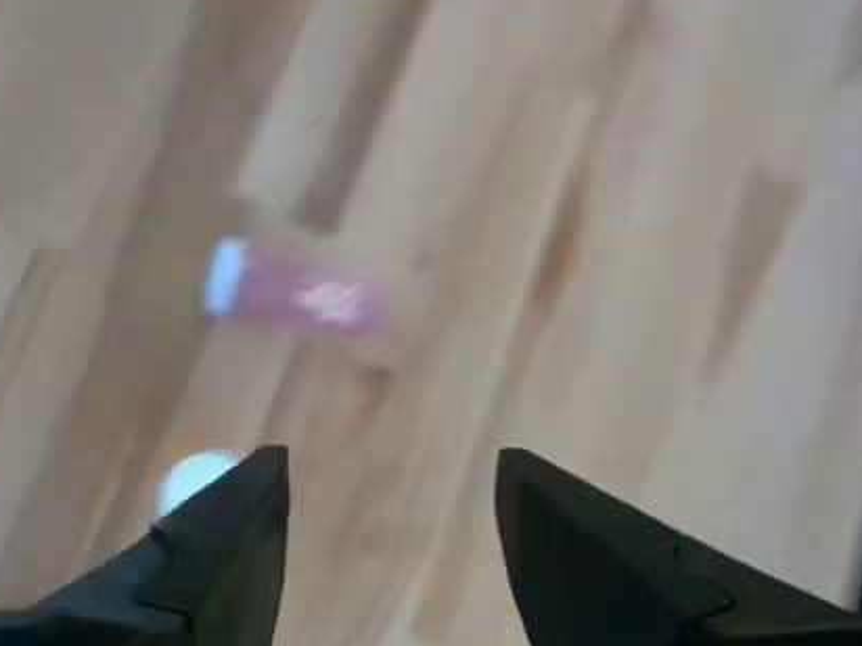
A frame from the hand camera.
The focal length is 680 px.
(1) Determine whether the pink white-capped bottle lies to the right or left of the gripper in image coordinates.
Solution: left
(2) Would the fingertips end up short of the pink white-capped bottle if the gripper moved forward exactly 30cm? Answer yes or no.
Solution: no
